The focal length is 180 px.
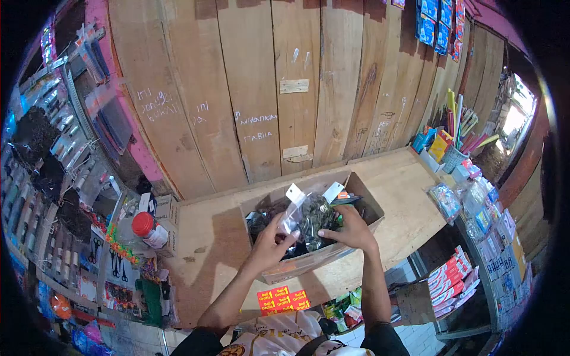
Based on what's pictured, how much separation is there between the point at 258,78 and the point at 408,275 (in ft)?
6.055

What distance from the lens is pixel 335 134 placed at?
86.5 cm

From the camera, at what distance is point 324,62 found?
0.588 m

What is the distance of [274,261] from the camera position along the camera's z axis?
0.338 meters

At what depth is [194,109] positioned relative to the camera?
24.60 inches

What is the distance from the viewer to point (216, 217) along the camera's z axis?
787mm

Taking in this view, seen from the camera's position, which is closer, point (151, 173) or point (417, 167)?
point (151, 173)

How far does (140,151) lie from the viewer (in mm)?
600

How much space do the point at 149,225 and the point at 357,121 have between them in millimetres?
1030

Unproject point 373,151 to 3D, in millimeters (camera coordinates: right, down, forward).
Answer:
(610, -166, 1041)

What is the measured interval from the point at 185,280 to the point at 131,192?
21.44 inches

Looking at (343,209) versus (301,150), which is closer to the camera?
(343,209)

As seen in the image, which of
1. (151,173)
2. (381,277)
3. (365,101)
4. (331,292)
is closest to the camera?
(381,277)

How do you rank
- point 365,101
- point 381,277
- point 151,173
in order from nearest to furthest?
point 381,277, point 151,173, point 365,101

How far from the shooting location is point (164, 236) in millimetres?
578

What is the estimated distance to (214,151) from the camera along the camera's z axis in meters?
0.779

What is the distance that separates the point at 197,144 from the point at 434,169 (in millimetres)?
1435

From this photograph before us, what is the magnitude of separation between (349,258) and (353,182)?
31.5 centimetres

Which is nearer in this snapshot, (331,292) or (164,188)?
(331,292)

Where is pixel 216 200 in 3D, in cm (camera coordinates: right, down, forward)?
(-30.5, 11.3, 87.3)

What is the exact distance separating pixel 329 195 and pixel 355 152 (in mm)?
590

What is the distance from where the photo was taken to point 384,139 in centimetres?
98.8

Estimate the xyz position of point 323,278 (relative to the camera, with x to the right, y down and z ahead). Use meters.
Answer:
(0.175, 0.382, 0.599)
